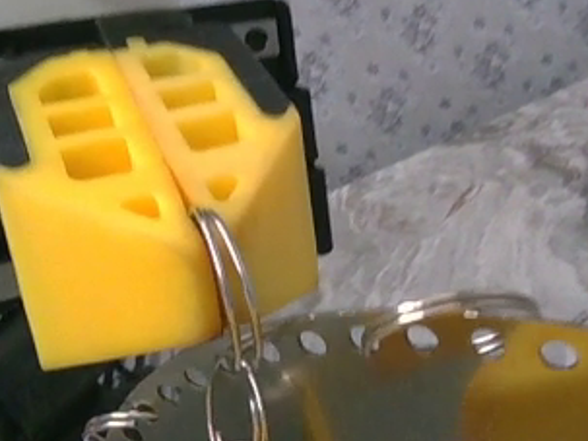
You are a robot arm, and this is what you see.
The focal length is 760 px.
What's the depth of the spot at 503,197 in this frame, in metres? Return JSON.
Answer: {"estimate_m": 0.600}
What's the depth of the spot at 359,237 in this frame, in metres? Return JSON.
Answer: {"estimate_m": 0.636}
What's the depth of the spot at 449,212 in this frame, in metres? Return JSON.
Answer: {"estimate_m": 0.613}
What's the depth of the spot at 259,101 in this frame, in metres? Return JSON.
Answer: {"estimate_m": 0.134}
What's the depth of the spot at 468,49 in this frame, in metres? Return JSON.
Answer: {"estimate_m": 0.744}
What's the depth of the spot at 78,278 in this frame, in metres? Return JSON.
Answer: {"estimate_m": 0.114}
